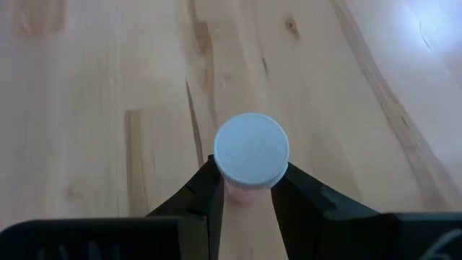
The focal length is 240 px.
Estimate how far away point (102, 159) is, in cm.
14.5
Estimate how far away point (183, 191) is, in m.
0.072
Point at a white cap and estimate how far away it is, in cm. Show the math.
Location: (250, 147)
Endpoints: (214, 150), (289, 150)
Size in pixels = 289 - 214 = 75 px
Actual size: about 2.6 cm
Distance from the camera = focal length * actual size / size in pixels = 240 * 2.6 / 75 = 8.3 cm
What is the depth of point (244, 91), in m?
0.157
